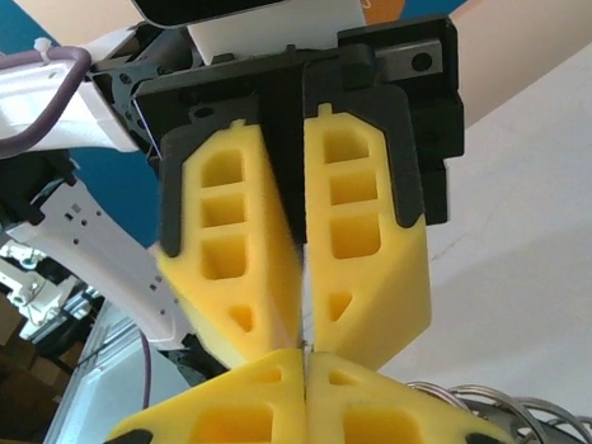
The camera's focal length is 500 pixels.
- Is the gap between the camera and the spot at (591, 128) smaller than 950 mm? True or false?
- True
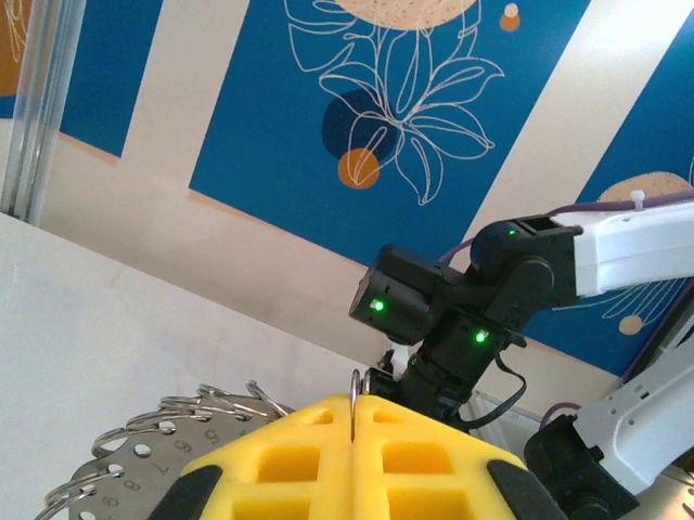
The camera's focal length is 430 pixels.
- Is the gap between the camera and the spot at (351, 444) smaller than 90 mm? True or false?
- True
